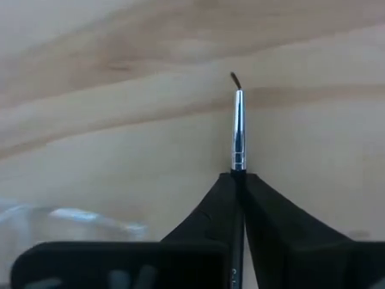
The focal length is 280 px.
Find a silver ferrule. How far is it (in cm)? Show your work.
Position in the image: (236, 166)
Opposite edges: (238, 90), (238, 170)
Span in pixels = 170 − 90 = 80 px
Physical span ≈ 3.1 cm
Depth = focal length × physical span / span in pixels = 280 × 3.1 / 80 = 10.8 cm
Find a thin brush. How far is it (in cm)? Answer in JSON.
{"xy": [236, 134], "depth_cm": 11.0}
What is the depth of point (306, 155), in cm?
10.9
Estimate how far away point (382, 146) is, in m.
0.105
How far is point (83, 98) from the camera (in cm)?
11.7
